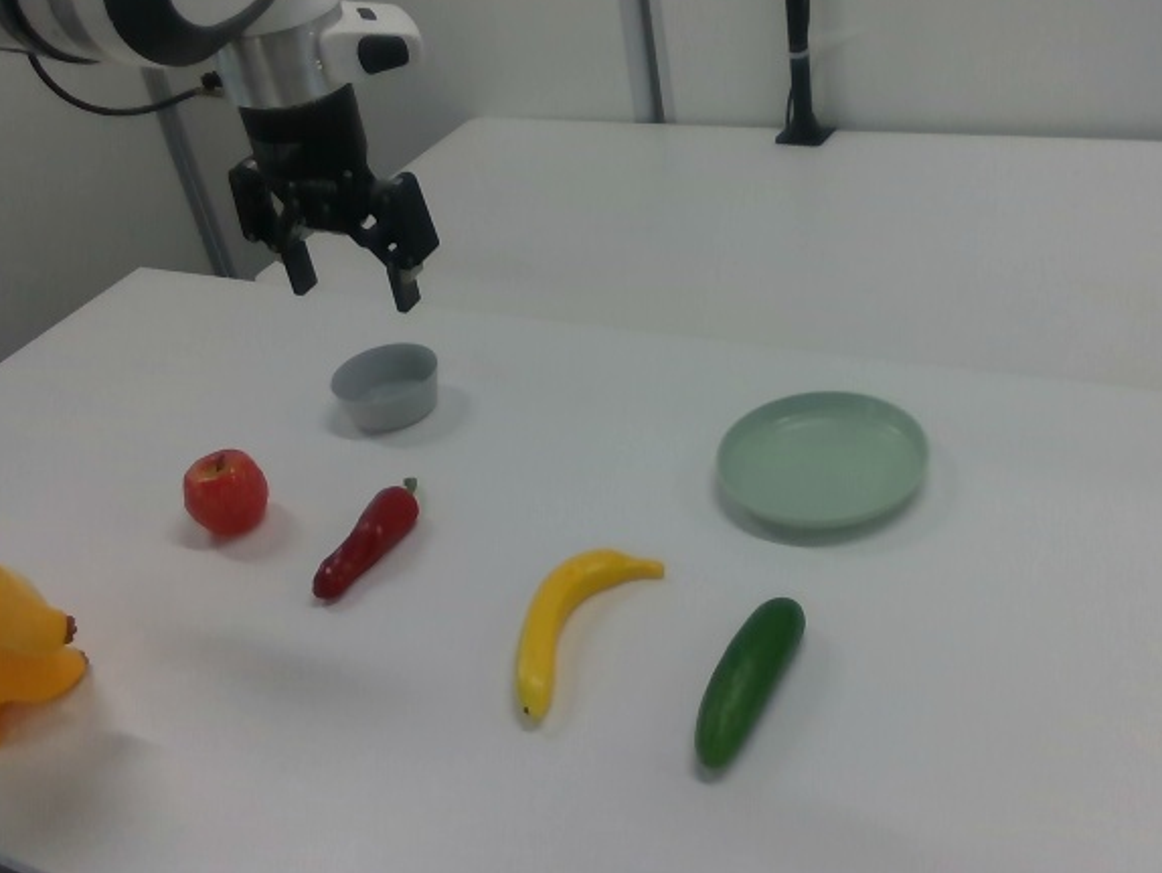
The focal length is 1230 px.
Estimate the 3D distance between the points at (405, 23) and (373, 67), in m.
0.037
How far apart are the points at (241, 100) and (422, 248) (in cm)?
15.2
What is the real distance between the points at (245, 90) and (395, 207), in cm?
11.9
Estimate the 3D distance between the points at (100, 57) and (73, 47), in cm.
1.5
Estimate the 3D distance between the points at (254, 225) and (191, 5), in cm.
24.7
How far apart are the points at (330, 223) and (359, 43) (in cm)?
13.6
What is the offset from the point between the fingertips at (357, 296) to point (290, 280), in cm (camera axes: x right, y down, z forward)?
-5.0, -1.2, 0.3
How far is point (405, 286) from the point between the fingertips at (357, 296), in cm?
5.7
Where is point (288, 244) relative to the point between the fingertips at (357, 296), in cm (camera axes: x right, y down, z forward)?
-4.6, -3.7, -1.8
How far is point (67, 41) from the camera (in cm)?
68.3
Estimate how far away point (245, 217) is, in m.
0.890
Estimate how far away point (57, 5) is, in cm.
66.2
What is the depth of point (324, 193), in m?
0.844
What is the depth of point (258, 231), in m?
0.895
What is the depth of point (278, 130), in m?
0.791
